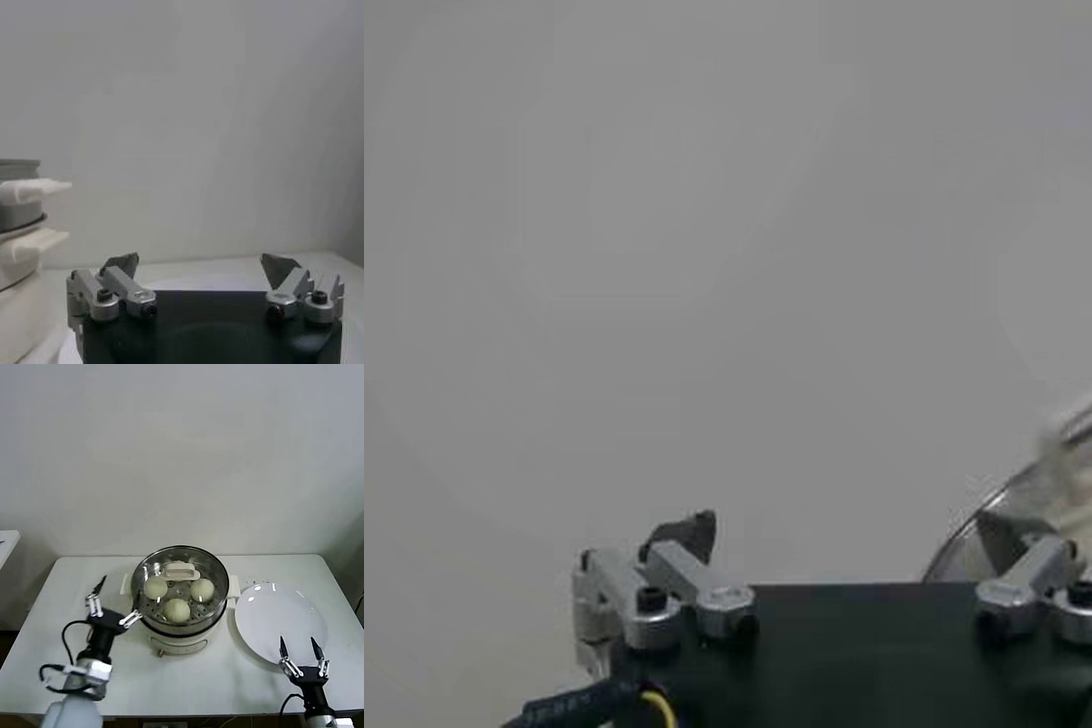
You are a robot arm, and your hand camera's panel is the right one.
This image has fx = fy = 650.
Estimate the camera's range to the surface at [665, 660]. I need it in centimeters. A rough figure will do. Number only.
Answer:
15
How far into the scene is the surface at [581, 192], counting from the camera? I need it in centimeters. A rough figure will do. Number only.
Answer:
62
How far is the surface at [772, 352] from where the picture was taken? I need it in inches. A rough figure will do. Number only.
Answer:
24
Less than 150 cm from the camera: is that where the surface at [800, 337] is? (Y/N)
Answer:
Y
